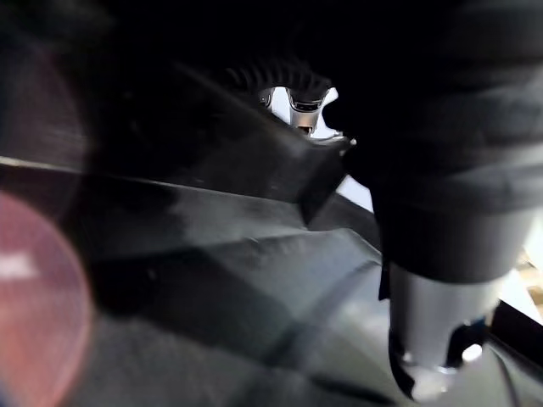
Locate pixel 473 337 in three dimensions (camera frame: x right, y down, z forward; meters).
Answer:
(0.123, 0.074, 0.167)

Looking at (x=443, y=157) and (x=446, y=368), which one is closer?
(x=443, y=157)

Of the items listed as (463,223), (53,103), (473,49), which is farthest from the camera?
(53,103)

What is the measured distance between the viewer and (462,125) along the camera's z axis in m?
0.102

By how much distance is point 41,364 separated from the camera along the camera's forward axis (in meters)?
0.110

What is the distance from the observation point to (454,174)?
4.45 inches

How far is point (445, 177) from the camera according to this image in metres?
0.115

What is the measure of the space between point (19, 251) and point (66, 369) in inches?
2.71

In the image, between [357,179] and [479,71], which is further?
[357,179]

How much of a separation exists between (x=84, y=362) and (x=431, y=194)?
174mm

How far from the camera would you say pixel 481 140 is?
10.3cm

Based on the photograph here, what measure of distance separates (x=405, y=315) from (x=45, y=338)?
7.60 inches

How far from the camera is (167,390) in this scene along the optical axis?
130 mm

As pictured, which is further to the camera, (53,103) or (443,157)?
(53,103)

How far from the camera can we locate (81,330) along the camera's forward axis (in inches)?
5.09

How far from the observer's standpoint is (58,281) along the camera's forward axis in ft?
0.459

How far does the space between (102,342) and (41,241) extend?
70 mm

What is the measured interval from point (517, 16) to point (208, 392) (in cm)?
19.8

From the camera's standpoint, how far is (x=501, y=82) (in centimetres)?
9.2

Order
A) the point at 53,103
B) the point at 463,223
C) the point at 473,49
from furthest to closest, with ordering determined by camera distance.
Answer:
the point at 53,103 > the point at 463,223 > the point at 473,49

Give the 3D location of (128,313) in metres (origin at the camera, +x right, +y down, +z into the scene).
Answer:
(-0.083, 0.053, 0.149)

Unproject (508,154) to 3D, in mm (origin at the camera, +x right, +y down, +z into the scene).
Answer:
(92, -26, 106)

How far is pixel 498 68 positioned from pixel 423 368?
0.183 metres
